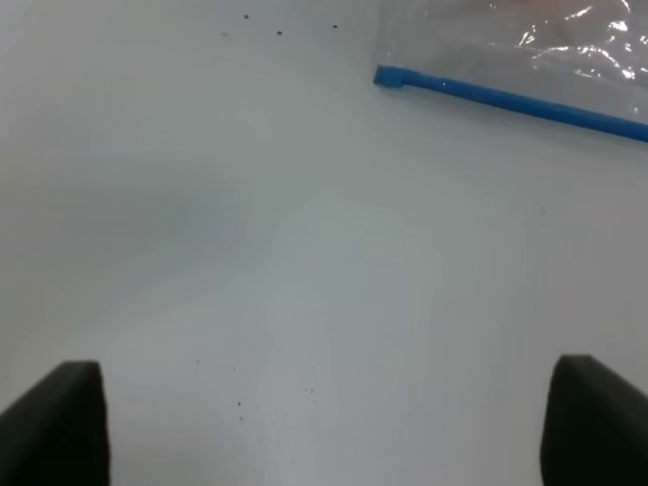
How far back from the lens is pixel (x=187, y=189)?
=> 42.1 centimetres.
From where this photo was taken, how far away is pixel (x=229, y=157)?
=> 42.9 centimetres.
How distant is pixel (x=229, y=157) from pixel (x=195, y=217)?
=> 3.8 centimetres.
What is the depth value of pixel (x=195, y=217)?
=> 41.7 centimetres.
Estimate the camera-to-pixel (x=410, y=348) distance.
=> 40.7 centimetres.
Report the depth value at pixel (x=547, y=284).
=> 42.4 centimetres.
